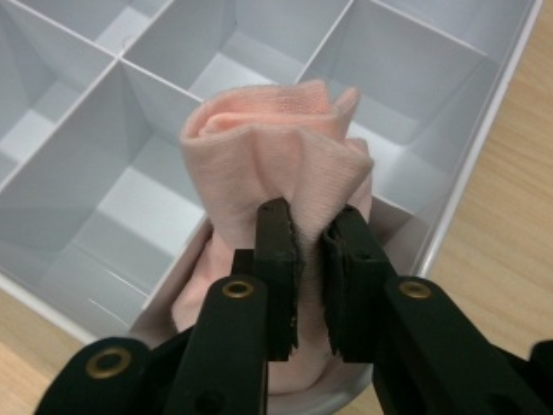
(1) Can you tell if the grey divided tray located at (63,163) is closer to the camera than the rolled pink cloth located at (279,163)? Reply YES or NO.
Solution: NO.
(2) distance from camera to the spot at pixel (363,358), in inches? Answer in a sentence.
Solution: The spot at pixel (363,358) lies at roughly 3.0 inches from the camera.
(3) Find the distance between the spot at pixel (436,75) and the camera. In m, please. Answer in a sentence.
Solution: From the viewpoint of this photo, the spot at pixel (436,75) is 0.176 meters away.
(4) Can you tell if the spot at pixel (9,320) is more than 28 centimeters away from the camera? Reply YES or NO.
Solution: NO.
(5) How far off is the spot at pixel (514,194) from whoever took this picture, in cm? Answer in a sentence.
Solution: The distance between the lens and the spot at pixel (514,194) is 19.6 centimeters.
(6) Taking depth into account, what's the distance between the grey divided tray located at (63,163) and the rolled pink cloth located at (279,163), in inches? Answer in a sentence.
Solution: The straight-line distance between the grey divided tray located at (63,163) and the rolled pink cloth located at (279,163) is 3.9 inches.
